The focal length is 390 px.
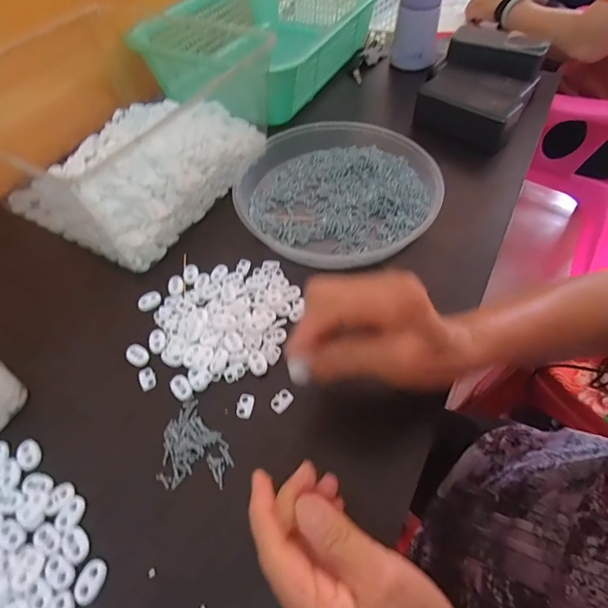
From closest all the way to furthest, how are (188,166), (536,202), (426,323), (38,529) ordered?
(426,323) → (38,529) → (188,166) → (536,202)

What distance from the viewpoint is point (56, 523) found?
28.8 centimetres

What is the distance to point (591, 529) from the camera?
0.259m

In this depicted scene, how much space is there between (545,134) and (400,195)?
2.136ft

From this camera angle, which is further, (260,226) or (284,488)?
(260,226)

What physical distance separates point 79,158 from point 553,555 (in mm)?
663

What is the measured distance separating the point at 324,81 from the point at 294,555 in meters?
0.625

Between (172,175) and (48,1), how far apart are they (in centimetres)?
34.0

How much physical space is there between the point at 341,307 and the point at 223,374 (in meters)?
0.163

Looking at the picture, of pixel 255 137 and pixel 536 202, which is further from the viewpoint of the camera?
pixel 536 202

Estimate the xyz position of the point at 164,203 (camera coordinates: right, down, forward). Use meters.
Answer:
(-0.150, -0.108, 0.410)

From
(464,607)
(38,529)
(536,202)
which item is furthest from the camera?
(536,202)

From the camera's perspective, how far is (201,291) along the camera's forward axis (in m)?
0.398

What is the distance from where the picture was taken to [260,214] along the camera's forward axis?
17.86 inches

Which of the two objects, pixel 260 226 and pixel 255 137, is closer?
pixel 260 226

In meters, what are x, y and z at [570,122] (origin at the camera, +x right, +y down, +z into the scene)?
(0.565, -0.387, 0.809)

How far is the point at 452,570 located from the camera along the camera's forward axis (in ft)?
1.175

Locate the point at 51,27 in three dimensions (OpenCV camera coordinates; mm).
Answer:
(-351, -385, 518)

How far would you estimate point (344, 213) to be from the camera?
45.2 centimetres

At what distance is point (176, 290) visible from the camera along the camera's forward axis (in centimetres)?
40.2

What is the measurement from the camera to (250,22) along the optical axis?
0.743 m

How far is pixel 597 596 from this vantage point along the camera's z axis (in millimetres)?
236

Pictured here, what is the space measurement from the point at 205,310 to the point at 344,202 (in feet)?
0.685
